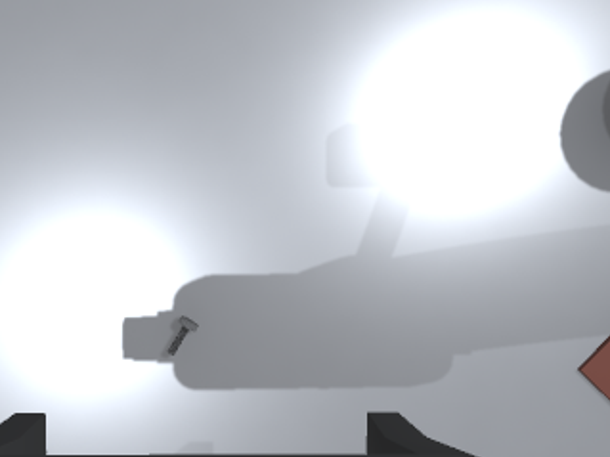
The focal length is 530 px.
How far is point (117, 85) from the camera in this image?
0.24 m

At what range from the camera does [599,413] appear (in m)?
0.28

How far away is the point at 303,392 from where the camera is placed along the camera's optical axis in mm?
256

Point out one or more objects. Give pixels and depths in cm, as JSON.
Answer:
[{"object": "bolt", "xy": [182, 333], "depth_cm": 24.1}]

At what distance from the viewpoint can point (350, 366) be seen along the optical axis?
260mm

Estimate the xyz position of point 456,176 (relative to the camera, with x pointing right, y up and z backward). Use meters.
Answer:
(0.071, 0.024, -0.271)

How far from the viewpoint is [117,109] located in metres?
0.24

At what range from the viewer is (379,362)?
26.2cm

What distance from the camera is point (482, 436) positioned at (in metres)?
0.27

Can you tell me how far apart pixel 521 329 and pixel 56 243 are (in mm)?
230

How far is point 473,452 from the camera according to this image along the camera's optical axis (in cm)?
26.9

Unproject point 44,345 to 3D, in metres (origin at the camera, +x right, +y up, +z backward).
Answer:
(-0.125, -0.056, -0.236)
